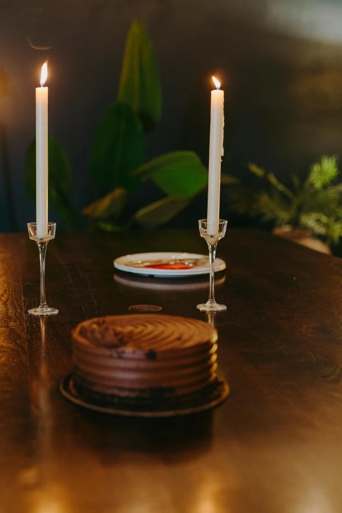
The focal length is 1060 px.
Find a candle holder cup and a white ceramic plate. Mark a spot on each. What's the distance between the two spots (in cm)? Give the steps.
Candle holder cup: at (42, 244), depth ≈ 186.8 cm
White ceramic plate: at (170, 258), depth ≈ 238.7 cm
Difference in the image plane ≈ 22.7 cm
Depth difference = 238.7 − 186.8 = 51.9 cm
Straight-line distance = √(difference in the image plane² + depth difference²) = √(22.7² + 51.9²) = 56.6 cm
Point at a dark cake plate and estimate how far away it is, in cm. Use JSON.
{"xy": [149, 409], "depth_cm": 138.1}
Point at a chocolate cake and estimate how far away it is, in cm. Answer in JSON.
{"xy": [144, 358], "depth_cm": 135.9}
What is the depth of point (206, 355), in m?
1.396
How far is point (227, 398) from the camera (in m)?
1.436
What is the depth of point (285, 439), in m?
1.335
